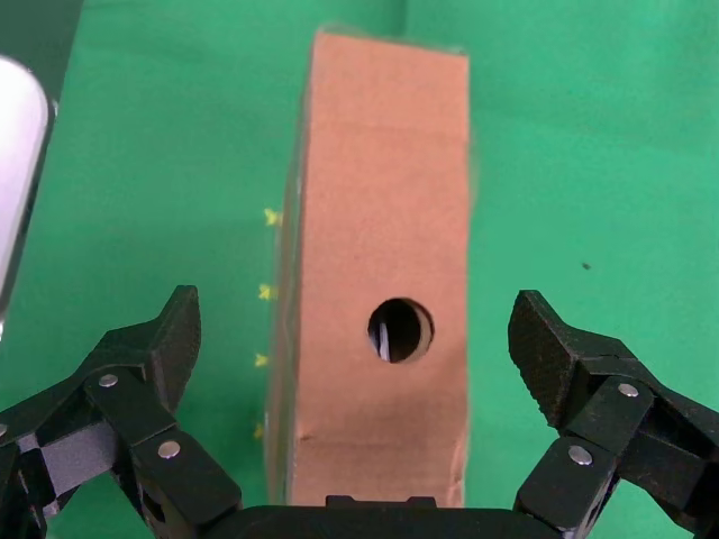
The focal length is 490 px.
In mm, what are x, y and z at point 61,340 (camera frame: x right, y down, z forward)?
(-230, 55, 361)

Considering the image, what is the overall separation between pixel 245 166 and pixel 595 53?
0.351 meters

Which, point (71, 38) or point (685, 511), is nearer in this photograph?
point (685, 511)

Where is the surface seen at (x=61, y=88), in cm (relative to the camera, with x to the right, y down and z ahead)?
(-25.0, -15.2, 39.3)

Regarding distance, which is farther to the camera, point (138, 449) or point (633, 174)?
point (633, 174)

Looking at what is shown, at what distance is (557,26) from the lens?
480 millimetres

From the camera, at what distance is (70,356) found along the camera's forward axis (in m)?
0.360

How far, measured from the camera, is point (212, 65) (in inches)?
16.25

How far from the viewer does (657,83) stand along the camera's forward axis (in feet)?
1.592

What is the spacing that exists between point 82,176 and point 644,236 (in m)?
0.489

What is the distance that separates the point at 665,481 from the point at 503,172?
1.238 feet

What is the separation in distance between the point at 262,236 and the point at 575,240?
0.277 meters

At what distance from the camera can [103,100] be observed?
39.2 centimetres

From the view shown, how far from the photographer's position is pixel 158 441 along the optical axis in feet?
0.267

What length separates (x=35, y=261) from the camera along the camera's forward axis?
14.40 inches

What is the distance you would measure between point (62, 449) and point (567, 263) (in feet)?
1.416

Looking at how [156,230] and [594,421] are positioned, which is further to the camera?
[156,230]

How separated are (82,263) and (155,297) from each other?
0.208 feet

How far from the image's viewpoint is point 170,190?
39.0cm

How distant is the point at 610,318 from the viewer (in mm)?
443

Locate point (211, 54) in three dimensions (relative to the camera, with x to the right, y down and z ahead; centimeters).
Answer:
(-12.7, -18.5, 41.4)
